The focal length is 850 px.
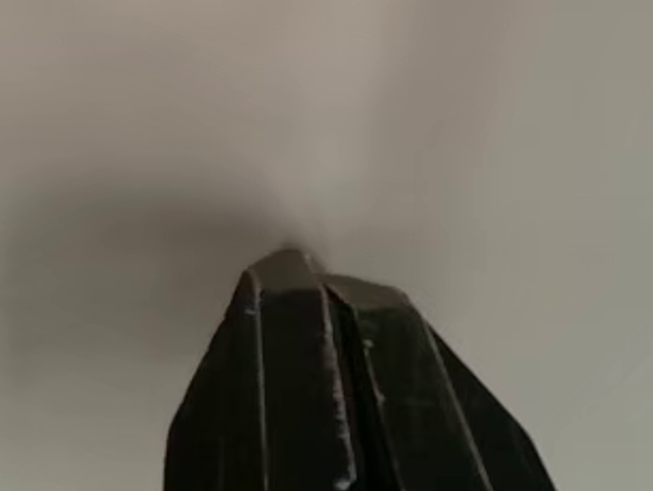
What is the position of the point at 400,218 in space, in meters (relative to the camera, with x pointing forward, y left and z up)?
(0.105, -0.009, 0.003)

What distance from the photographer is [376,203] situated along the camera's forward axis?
10.5 cm

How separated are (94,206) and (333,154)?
0.098 ft

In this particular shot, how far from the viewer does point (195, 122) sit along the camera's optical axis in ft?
0.334

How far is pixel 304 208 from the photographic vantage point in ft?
0.342

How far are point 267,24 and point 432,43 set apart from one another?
21 mm

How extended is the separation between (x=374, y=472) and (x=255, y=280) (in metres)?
0.027

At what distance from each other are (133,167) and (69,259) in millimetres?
14

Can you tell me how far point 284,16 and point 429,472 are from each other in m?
0.062

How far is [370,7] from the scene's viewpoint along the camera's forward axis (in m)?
0.105

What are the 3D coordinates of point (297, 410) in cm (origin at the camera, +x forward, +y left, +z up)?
(6.6, 0.2, -1.3)

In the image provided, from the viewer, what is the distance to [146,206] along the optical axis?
10.1 centimetres

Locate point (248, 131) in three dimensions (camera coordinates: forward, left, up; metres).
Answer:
(0.103, 0.010, 0.014)

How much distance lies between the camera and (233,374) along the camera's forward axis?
69 millimetres

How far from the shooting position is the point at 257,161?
103mm

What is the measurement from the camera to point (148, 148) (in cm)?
10.1

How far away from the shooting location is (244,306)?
77 millimetres

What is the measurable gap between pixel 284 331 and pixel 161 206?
35 mm
